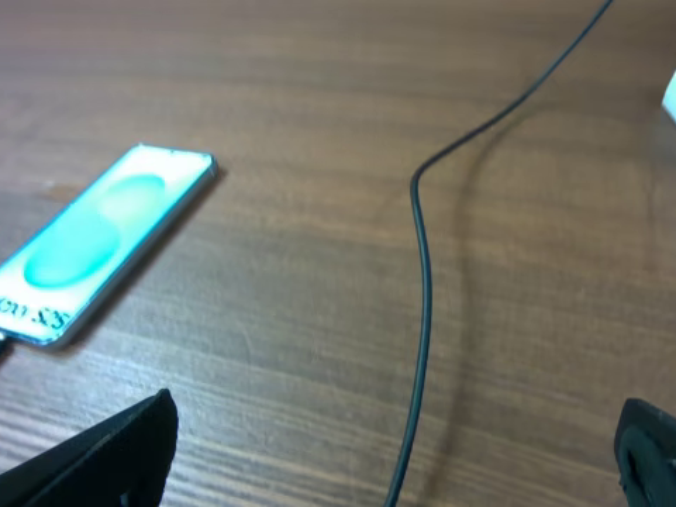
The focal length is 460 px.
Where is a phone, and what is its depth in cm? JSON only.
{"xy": [33, 302], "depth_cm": 22.3}
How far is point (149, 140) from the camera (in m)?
0.327
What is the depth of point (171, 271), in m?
0.242
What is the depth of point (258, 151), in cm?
31.1
